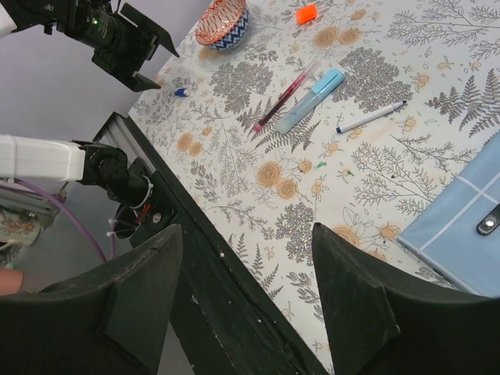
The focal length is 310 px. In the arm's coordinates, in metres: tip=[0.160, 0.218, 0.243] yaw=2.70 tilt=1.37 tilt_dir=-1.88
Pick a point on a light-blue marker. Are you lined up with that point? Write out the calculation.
Light-blue marker: pixel (333, 77)
Going straight down, the gripper lands at: (367, 289)
Offset right in the picture ≈ 0.006 m, ignoring height (the point only appears left of the landing spot because of the viewpoint)
Offset up in the picture ≈ 0.279 m
Picture right, in the arm's axes = (cos(yaw), sin(yaw)) = (cos(2.70), sin(2.70)) = (-0.904, 0.427)
Picture up, in the arm's axes = (-sin(yaw), cos(yaw)) = (-0.427, -0.904)
Move = offset right × picture right + offset up × picture up = 0.006 × (-0.904, 0.427) + 0.279 × (-0.427, -0.904) = (-0.125, -0.250) m
Goal = tip + move = (0.160, 0.218) + (-0.125, -0.250) = (0.035, -0.032) m
Length of the move = √((-0.125)² + (-0.250)²) = 0.280 m
Lined up (within 0.02 m)? 0.280 ≥ 0.02, so no
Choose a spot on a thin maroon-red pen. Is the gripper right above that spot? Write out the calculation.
Thin maroon-red pen: pixel (308, 72)
Going straight down, the gripper lands at: (367, 289)
Offset right in the picture ≈ -0.032 m
Offset up in the picture ≈ 0.318 m
Picture right, in the arm's axes = (cos(yaw), sin(yaw)) = (cos(2.70), sin(2.70)) = (-0.904, 0.427)
Picture up, in the arm's axes = (-sin(yaw), cos(yaw)) = (-0.427, -0.904)
Move = offset right × picture right + offset up × picture up = -0.032 × (-0.904, 0.427) + 0.318 × (-0.427, -0.904) = (-0.107, -0.301) m
Goal = tip + move = (0.160, 0.218) + (-0.107, -0.301) = (0.053, -0.083) m
Length of the move = √((-0.107)² + (-0.301)²) = 0.319 m
Lined up (within 0.02 m)? 0.319 ≥ 0.02, so no
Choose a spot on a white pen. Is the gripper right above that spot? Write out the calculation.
White pen: pixel (391, 107)
Going straight down, the gripper lands at: (367, 289)
Offset right in the picture ≈ 0.065 m
Offset up in the picture ≈ 0.206 m
Picture right, in the arm's axes = (cos(yaw), sin(yaw)) = (cos(2.70), sin(2.70)) = (-0.904, 0.427)
Picture up, in the arm's axes = (-sin(yaw), cos(yaw)) = (-0.427, -0.904)
Move = offset right × picture right + offset up × picture up = 0.065 × (-0.904, 0.427) + 0.206 × (-0.427, -0.904) = (-0.147, -0.158) m
Goal = tip + move = (0.160, 0.218) + (-0.147, -0.158) = (0.013, 0.060) m
Length of the move = √((-0.147)² + (-0.158)²) = 0.216 m
Lined up (within 0.02 m)? 0.216 ≥ 0.02, so no
